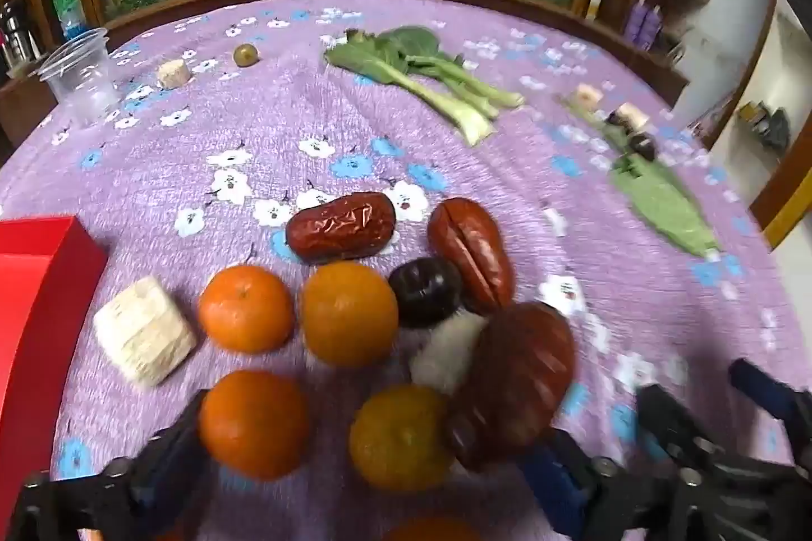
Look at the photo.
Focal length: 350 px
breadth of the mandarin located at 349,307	3.0 centimetres
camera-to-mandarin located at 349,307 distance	10.1 centimetres
